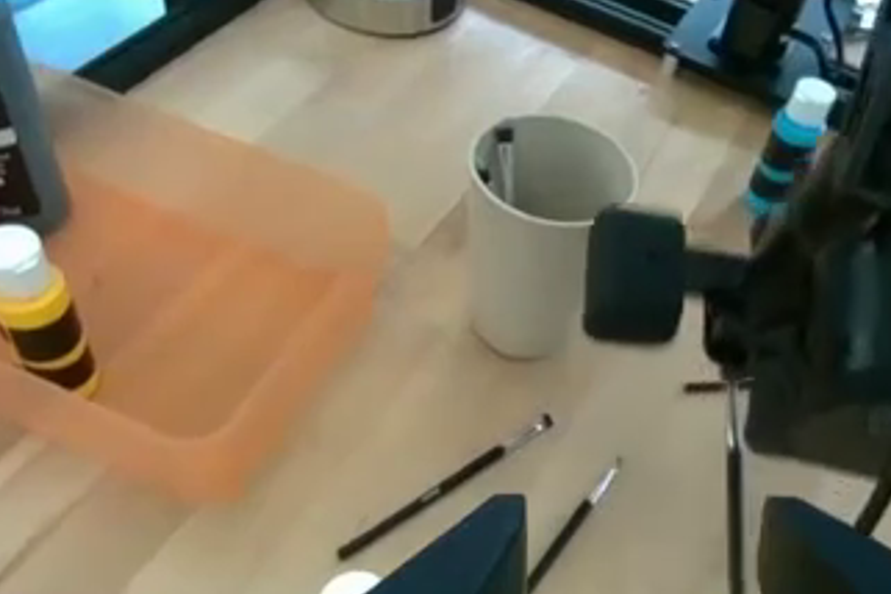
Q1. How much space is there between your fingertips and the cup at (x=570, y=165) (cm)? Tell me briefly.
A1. Distance from the claw tips to the cup at (x=570, y=165) is estimated at 40.1 cm.

